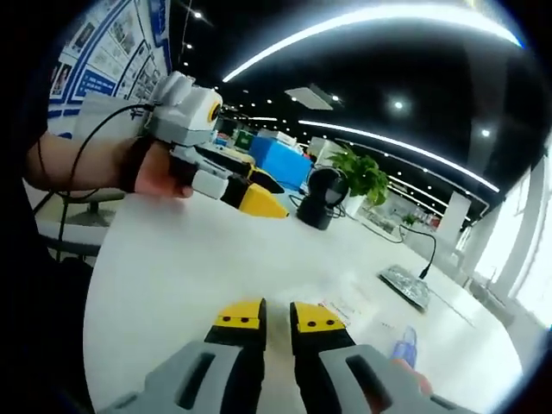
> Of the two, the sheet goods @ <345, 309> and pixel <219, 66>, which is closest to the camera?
The sheet goods @ <345, 309>.
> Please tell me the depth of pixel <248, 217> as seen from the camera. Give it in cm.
About 29 centimetres.
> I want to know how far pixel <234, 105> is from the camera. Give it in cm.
About 529 centimetres.
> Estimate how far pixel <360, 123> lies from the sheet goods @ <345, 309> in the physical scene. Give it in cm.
About 468 centimetres.
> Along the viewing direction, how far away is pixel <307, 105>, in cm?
About 413 centimetres.
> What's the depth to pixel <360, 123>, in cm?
About 384 centimetres.
